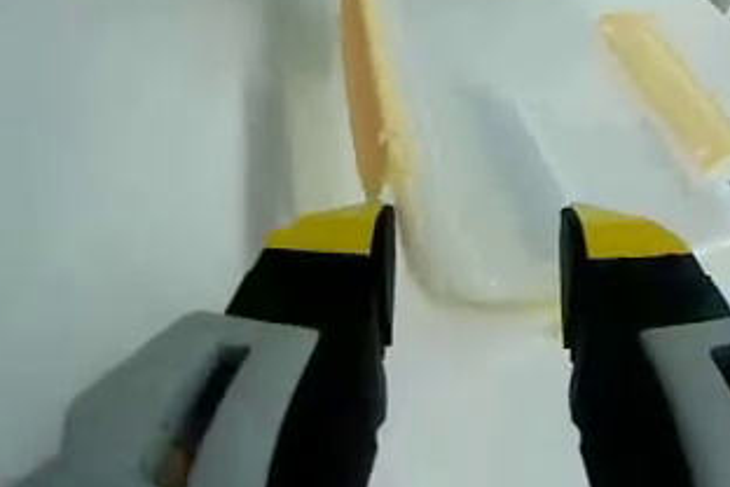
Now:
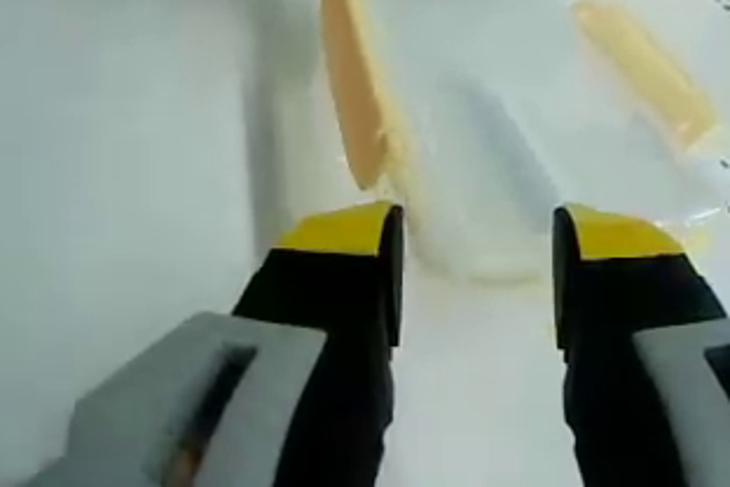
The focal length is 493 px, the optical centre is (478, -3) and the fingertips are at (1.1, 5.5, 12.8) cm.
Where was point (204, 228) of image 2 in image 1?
[200, 228]
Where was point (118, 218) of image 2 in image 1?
[115, 219]
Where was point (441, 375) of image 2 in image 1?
[434, 391]
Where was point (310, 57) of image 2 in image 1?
[324, 54]
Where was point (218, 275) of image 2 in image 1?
[213, 275]
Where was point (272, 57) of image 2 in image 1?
[283, 52]
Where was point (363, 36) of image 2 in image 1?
[375, 35]
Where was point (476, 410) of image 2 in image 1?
[468, 427]
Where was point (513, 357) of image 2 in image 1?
[508, 377]
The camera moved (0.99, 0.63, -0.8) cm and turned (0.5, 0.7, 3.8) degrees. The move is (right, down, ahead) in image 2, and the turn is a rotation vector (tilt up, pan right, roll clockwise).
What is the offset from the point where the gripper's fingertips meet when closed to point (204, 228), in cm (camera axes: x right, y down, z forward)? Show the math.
In image 1: (200, 228)
Lens distortion: too large to triangulate
Estimated depth ~ 15.8 cm
Right of the camera ~ -10.9 cm
Down from the camera ~ 9.2 cm
Offset = (right, down, depth) - fingertips = (-10.9, 9.2, 15.8) - (1.1, 5.5, 12.8) = (-12.0, 3.7, 3.0) cm
Between the fingers? no
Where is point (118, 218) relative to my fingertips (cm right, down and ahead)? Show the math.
In image 1: (115, 219)
Lens distortion: too large to triangulate
Estimated depth ~ 13.8 cm
Right of the camera ~ -14.0 cm
Down from the camera ~ 8.6 cm
Offset = (right, down, depth) - fingertips = (-14.0, 8.6, 13.8) - (1.1, 5.5, 12.8) = (-15.1, 3.1, 1.0) cm
Between the fingers? no
